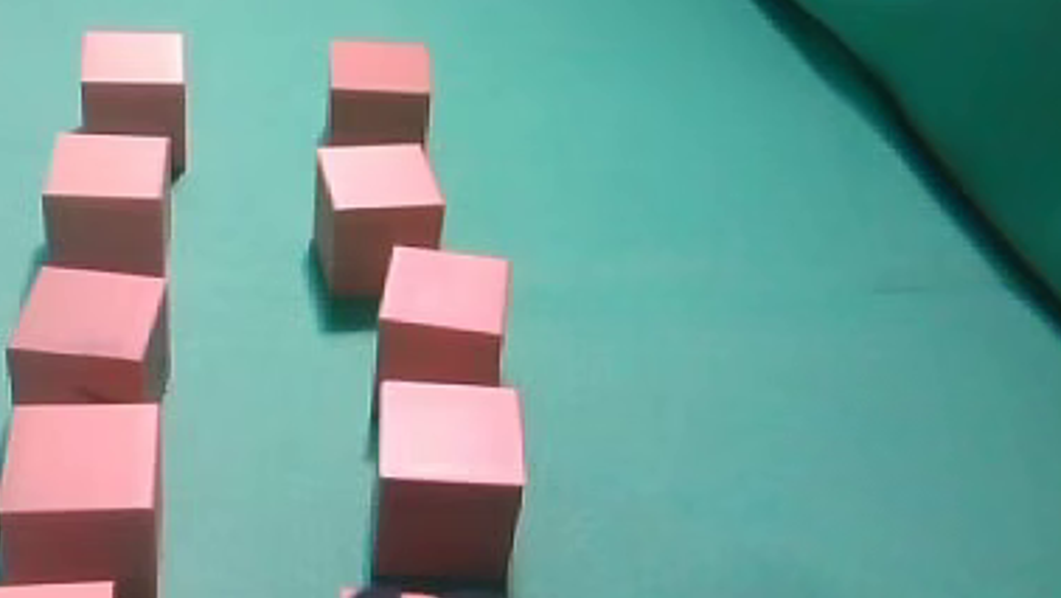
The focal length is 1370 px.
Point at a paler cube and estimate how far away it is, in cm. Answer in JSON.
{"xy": [453, 439], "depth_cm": 28.6}
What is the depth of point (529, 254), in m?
0.386
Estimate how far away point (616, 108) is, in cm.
46.4
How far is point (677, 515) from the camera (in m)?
0.308
